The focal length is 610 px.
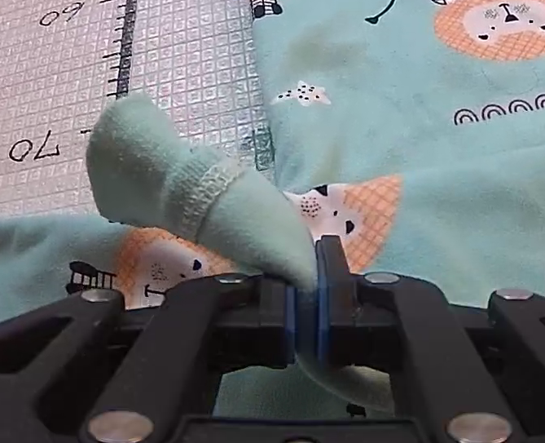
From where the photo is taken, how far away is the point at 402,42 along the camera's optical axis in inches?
10.40

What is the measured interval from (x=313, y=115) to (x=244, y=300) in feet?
0.472

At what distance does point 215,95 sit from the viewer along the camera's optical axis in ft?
0.919

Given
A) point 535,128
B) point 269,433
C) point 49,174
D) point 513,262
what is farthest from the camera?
point 49,174

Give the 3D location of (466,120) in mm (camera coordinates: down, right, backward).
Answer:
(-40, 79, -236)

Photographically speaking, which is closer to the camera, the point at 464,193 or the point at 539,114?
the point at 464,193

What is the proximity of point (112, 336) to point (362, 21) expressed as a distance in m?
0.225

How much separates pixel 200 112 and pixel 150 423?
22.3 cm

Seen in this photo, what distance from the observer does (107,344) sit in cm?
9.3

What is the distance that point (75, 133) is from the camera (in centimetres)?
28.6

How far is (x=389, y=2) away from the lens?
0.916 feet

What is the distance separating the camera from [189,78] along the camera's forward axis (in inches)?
11.35

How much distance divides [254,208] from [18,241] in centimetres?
15.5

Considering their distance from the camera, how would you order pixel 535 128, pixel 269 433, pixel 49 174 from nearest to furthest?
pixel 269 433 < pixel 535 128 < pixel 49 174

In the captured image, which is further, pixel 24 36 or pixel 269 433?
pixel 24 36

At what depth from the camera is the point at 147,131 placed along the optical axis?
0.126 metres

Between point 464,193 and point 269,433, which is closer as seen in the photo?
point 269,433

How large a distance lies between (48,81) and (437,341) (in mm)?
285

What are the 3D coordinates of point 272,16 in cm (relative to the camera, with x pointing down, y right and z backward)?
(-9.7, 0.0, -27.8)

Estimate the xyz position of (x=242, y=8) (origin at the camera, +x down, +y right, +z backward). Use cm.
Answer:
(-11.2, -1.7, -30.9)

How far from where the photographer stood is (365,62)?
10.34 inches

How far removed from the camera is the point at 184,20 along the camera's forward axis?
312 millimetres

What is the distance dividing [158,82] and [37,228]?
0.098 m
